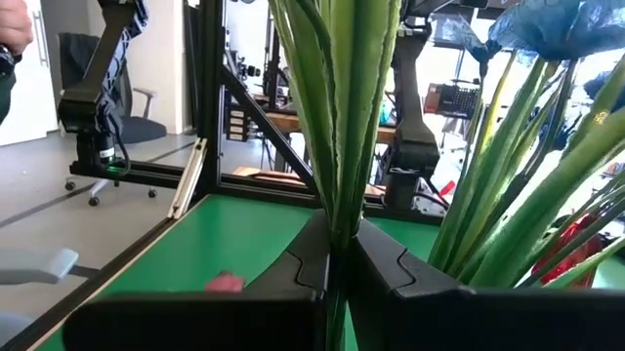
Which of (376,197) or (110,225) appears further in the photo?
(110,225)

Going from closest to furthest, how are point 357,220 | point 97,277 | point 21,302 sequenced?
point 357,220 < point 97,277 < point 21,302

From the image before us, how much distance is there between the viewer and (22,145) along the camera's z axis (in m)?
3.279

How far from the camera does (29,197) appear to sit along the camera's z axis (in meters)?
2.222

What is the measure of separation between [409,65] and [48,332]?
2.128 ft

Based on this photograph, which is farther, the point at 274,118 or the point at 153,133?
the point at 153,133

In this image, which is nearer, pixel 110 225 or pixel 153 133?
pixel 110 225

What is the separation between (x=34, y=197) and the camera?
2233mm

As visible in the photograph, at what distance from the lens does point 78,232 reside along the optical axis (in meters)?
1.881

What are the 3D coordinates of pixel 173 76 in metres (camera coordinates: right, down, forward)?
(-1.746, -1.221, 4.006)

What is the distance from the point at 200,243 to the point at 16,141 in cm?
398.9

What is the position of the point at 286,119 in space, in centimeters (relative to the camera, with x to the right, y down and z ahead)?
(-11.8, -26.0, 155.1)

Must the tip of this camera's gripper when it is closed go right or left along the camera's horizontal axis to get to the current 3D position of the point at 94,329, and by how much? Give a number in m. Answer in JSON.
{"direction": "left", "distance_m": 0.034}

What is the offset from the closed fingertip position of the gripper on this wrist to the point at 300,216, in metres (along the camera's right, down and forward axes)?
(-0.029, 0.060, 0.452)

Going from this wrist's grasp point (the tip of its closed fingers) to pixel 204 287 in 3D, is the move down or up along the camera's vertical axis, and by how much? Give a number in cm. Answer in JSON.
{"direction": "down", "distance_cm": 11.0}

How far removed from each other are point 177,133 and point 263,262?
165.22 inches

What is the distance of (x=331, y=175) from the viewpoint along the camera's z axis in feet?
0.296

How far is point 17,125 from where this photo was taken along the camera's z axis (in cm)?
315.4

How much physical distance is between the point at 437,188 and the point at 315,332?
0.619 metres

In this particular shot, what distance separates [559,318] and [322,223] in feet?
0.202

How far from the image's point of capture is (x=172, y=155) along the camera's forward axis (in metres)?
3.556

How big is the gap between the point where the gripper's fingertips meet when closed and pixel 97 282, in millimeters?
354

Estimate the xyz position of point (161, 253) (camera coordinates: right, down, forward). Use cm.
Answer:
(-19.4, 10.5, 41.1)

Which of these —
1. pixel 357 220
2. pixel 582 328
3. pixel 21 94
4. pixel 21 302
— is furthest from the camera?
pixel 21 94

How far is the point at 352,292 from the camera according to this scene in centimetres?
8.7

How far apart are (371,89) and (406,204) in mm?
525

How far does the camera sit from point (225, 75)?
0.534 m
